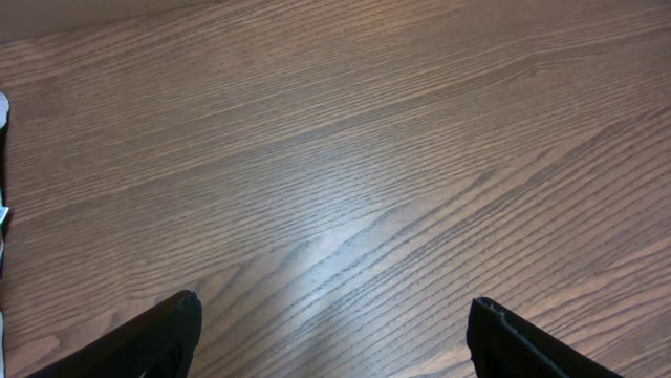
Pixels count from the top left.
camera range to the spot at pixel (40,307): 23.9 cm
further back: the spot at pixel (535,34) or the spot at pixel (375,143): The spot at pixel (535,34)
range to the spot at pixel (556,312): 28.7 cm
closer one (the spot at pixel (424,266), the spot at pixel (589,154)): The spot at pixel (424,266)
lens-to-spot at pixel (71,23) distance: 30.0 cm
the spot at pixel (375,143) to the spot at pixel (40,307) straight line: 28.5 cm
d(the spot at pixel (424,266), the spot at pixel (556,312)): 12.1 cm
